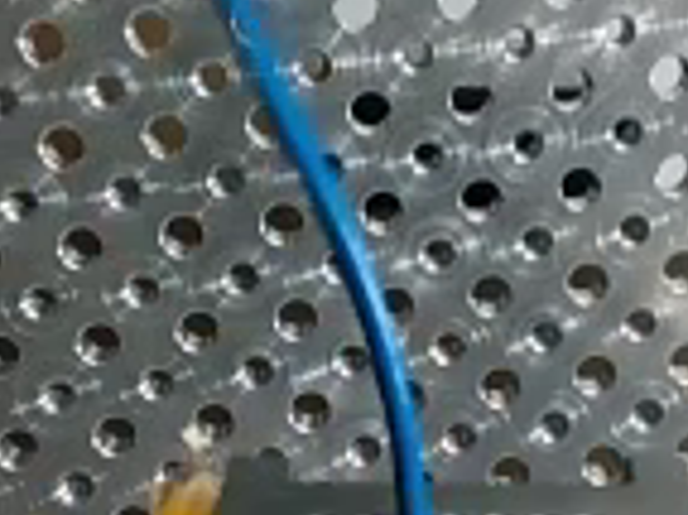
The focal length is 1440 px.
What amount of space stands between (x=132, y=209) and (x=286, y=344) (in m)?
0.041

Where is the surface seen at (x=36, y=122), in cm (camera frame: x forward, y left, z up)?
(28.4, 5.9, 2.6)

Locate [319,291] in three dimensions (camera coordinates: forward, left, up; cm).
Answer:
(29.2, 0.5, -0.7)

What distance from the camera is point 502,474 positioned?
308 millimetres

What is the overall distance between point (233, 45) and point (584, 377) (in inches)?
3.90

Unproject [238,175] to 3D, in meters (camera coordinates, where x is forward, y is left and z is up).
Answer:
(0.290, 0.021, 0.016)

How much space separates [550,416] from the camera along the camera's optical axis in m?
0.301

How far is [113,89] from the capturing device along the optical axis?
0.285m

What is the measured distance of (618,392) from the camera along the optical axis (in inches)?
11.74

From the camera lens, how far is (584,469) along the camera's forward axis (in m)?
0.302

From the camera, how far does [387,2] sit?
0.919 ft

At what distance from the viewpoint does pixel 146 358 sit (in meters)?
0.295

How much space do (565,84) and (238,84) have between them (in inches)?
2.54

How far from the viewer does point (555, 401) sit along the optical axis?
298mm

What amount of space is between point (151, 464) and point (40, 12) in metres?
0.093

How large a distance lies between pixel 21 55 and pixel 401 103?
73mm

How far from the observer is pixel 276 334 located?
294mm

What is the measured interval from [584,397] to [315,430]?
5.7 centimetres
